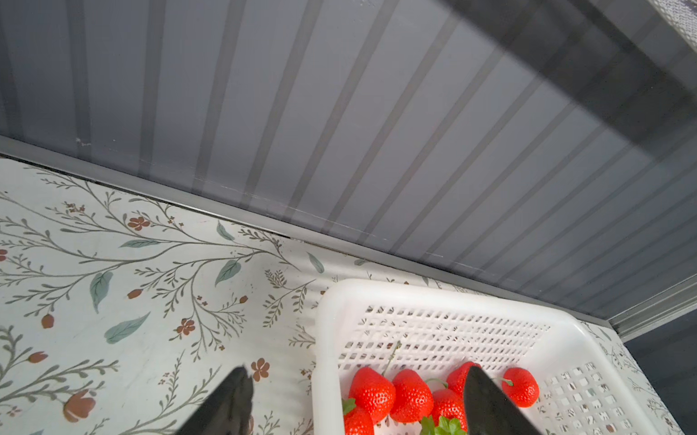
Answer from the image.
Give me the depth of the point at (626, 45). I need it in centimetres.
28.4 cm
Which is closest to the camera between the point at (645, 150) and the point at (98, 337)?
the point at (98, 337)
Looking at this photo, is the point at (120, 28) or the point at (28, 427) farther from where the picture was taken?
the point at (120, 28)
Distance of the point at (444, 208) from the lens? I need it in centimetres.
41.6 cm
